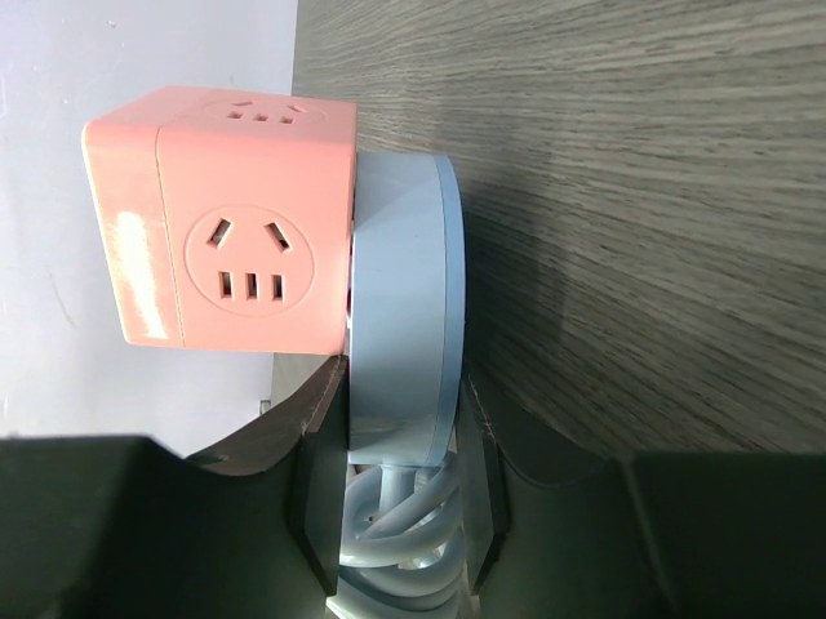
Locate the pink cube plug and estimate the distance from the camera (centimeters). If it isn't there, say "unknown".
=> (220, 219), 11.4 cm
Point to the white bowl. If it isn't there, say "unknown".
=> unknown
The round blue socket width? If it isn't there, say "unknown".
=> For the round blue socket, the width is 2.7 cm.
